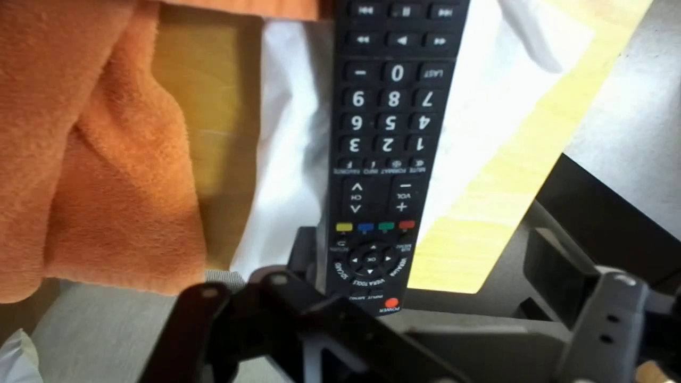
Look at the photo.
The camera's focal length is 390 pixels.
Can you tell me which is farther away, the surface at (578, 269) or the surface at (320, 213)?
Options: the surface at (320, 213) | the surface at (578, 269)
Answer: the surface at (320, 213)
Is the distance from the camera to the surface at (444, 349) smaller than the distance from the camera to the surface at (226, 57)?
Options: Yes | No
Answer: Yes
The surface at (333, 288) and the surface at (227, 68): which one is nearer to the camera?
Options: the surface at (227, 68) | the surface at (333, 288)
Answer: the surface at (227, 68)
If I drew a straight line from the surface at (578, 269) to the surface at (444, 349), how long would it be?
Options: 0.115 m | 0.066 m
Answer: 0.066 m
distance camera the surface at (56, 152)
Options: 0.144 m | 0.062 m | 0.095 m
Answer: 0.144 m
